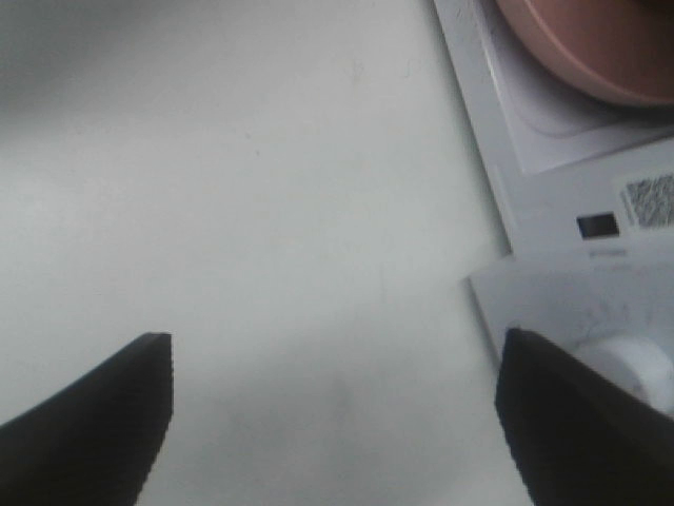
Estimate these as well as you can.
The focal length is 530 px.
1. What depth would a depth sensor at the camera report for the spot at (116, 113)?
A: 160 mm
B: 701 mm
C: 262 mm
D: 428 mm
C
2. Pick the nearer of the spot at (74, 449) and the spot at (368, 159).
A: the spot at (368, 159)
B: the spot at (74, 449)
B
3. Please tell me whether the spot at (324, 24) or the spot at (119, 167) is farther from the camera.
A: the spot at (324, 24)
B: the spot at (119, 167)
A
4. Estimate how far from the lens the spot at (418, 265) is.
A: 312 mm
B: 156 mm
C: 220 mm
A
